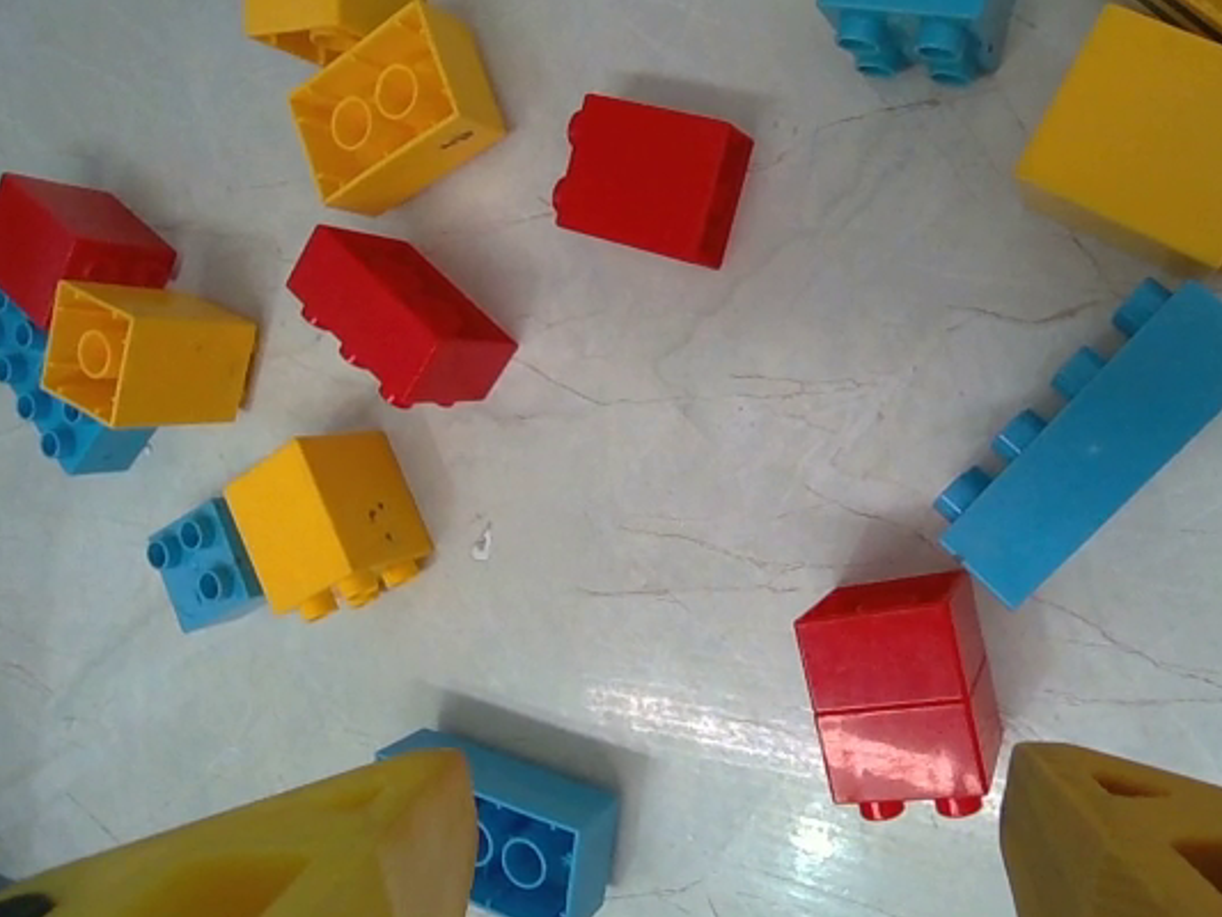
Q: Would the yellow-orange lego located at (138, 356) need a longer hook than the light blue brick located at (1193, 351) to pull it in to the camera?
[a] no
[b] yes
A: [b] yes
Q: If this photo were flipped horizontally, left to right, would the yellow-orange lego located at (138, 356) be on the left or right side of the small red plastic lego brick located at (652, 184)?
[a] right
[b] left
A: [a] right
Q: Does a tool sliding straight from the light blue brick located at (1193, 351) to the yellow-orange lego located at (138, 356) move toward the image's left edge?
[a] yes
[b] no
A: [a] yes
Q: To crop away whatever lies beyond the small red plastic lego brick located at (652, 184), on the side opposite the light blue brick located at (1193, 351), which edge of the image would you trim, left or right?
[a] left
[b] right
A: [a] left
Q: If the photo is trimmed a little at a time from the top, which of the light blue brick located at (1193, 351) or the small red plastic lego brick located at (652, 184) gets cut off first?
[a] the small red plastic lego brick
[b] the light blue brick
A: [a] the small red plastic lego brick
